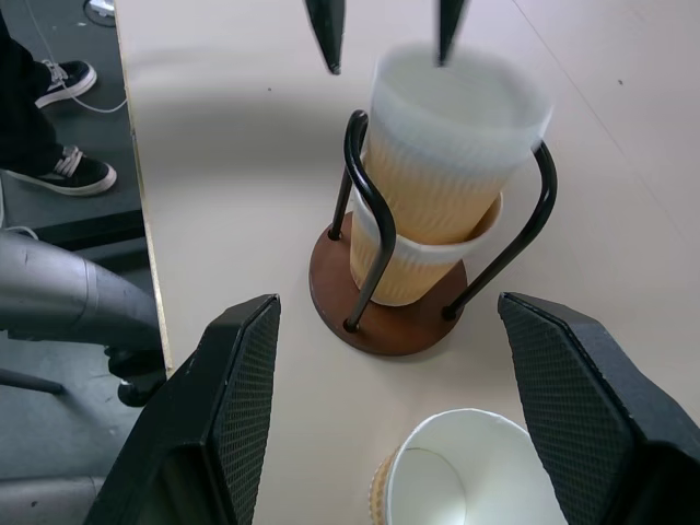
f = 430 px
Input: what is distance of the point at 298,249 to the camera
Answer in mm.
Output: Its depth is about 295 mm.
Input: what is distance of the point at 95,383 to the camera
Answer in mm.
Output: Its depth is about 932 mm.
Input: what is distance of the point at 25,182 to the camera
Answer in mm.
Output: Its depth is about 1103 mm.
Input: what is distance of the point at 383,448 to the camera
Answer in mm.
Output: Its depth is about 246 mm.
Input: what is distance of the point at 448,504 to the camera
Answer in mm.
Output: Its depth is about 232 mm.
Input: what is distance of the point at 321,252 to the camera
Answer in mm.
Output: Its depth is about 288 mm.
